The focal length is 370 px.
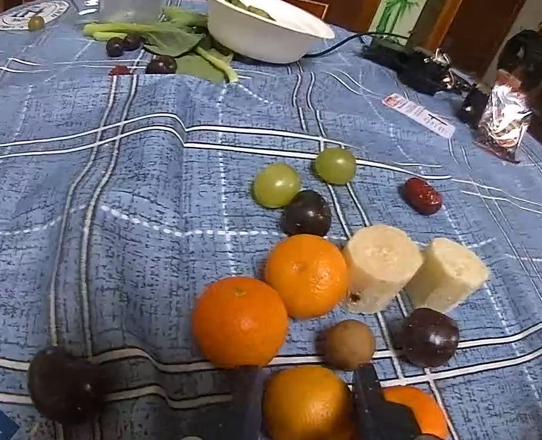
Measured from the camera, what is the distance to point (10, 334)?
116 mm

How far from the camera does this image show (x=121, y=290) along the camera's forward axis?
0.13 m

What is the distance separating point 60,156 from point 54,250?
79 millimetres

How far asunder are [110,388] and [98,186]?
0.10 m

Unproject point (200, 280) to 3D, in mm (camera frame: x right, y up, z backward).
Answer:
(-31, -26, -157)

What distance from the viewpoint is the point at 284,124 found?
26.8 centimetres

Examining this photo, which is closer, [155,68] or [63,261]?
[63,261]

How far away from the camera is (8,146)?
19.5 centimetres

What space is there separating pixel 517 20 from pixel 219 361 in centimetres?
556.4

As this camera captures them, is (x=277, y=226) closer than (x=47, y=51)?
Yes

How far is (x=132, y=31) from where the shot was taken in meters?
0.34

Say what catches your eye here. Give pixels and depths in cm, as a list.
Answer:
- orange (307, 411): 10.0 cm
- tablecloth (102, 213): 15.6 cm
- brown round fruit (349, 346): 13.1 cm
- red date (420, 195): 23.0 cm
- dark plum (429, 337): 13.9 cm

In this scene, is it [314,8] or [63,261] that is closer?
[63,261]

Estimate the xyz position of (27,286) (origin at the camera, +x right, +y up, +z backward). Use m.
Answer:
(-0.108, -0.024, -0.133)

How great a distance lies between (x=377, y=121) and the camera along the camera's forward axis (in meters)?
0.32

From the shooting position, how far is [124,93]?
242 millimetres

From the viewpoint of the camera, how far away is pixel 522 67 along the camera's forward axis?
246.5cm

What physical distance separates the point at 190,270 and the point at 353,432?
97mm
